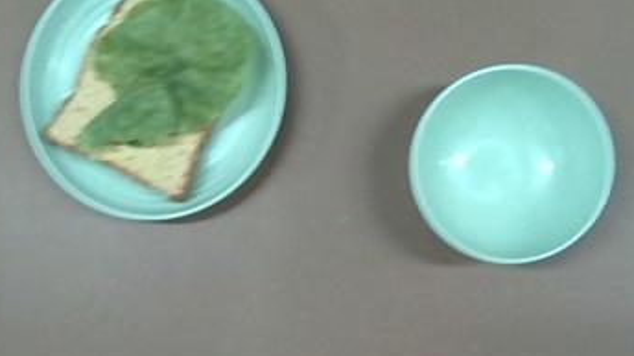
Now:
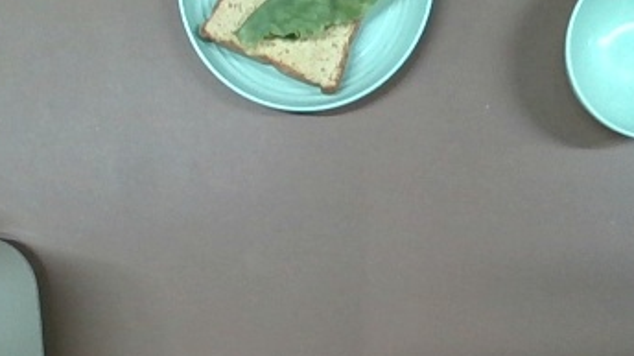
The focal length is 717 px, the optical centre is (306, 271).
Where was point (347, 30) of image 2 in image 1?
[196, 137]
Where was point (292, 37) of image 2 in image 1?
[135, 144]
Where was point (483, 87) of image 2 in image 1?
[339, 199]
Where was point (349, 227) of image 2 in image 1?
[198, 342]
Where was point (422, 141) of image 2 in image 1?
[276, 253]
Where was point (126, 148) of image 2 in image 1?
out of view
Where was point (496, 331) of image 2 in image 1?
out of view
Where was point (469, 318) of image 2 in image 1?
out of view
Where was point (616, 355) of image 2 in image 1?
out of view
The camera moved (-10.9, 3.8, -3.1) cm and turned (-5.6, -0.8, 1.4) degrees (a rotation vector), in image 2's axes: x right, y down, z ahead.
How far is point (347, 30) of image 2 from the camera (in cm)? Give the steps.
Same point in image 1: (196, 137)
Lens distortion: small
Corrected for the turn = (196, 137) rotated by (5.6, 0.8, -1.4) degrees = (200, 66)
Parallax in x = 200 - 347 = -147 px
Pixels from centre = 200 - 306 = -106 px
Depth = (focal length × move right - pixels from centre × move ahead) / parallax = (717 × (-10.9) - (-106) × (-3.1)) / (-147) = (-7815.3 - 328.6) / (-147) = -8143.9 / (-147) = 55.4 cm
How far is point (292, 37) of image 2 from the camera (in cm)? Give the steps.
Same point in image 1: (135, 144)
Lens distortion: small
Corrected for the turn = (135, 144) rotated by (5.6, 0.8, -1.4) degrees = (138, 75)
Parallax in x = 138 - 292 = -154 px
Pixels from centre = 138 - 306 = -168 px
Depth = (focal length × move right - pixels from centre × move ahead) / parallax = (717 × (-10.9) - (-168) × (-3.1)) / (-154) = (-7815.3 - 520.8) / (-154) = -8336.1 / (-154) = 54.1 cm
